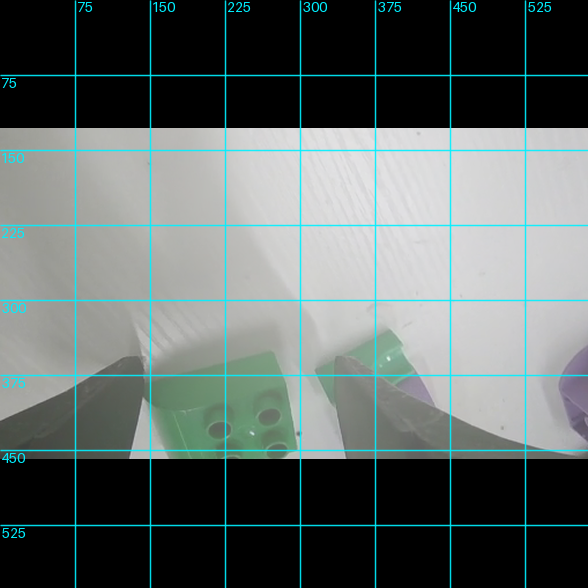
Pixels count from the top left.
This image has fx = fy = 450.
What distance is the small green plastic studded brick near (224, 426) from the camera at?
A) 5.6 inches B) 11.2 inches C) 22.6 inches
A
